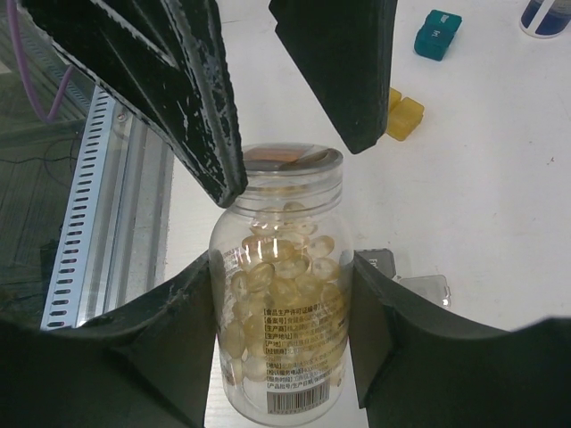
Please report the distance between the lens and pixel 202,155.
9.0 cm
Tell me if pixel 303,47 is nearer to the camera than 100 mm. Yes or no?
No
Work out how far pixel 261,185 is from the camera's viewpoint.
9.4 cm
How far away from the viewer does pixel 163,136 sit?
9.9 cm
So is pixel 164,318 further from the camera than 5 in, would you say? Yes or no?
No
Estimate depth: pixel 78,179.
41.6 cm
